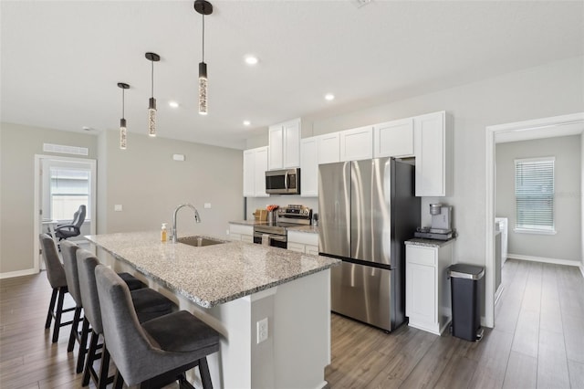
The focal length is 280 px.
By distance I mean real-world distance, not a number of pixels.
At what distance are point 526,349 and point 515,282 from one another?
2.37 meters

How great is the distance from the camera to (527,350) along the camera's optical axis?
247 centimetres

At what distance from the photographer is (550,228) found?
554 cm

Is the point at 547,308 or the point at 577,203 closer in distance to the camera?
the point at 547,308

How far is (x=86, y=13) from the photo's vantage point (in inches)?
74.6

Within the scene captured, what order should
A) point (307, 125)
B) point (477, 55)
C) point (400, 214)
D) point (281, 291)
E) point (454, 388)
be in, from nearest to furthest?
point (281, 291) → point (454, 388) → point (477, 55) → point (400, 214) → point (307, 125)

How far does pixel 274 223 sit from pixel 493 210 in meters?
3.08

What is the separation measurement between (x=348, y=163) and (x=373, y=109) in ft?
3.78

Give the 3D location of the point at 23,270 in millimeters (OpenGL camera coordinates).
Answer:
(-4711, -1336, -4891)

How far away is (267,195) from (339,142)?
73.1 inches

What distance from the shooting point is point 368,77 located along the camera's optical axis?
291cm

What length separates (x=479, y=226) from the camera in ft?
9.96

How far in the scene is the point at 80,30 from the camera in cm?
208

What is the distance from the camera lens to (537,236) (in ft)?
18.7

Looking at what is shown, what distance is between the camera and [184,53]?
2.41 meters

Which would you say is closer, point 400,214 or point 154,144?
point 400,214

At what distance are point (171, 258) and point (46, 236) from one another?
4.78ft

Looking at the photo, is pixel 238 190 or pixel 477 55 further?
pixel 238 190

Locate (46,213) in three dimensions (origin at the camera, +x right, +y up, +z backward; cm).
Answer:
(-464, -35, -528)

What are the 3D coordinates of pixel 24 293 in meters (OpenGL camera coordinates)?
(-3.83, -1.42, -3.99)

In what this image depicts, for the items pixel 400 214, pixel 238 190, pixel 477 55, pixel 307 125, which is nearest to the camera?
pixel 477 55

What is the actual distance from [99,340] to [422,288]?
3.28m

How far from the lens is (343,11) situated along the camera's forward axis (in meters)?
1.88
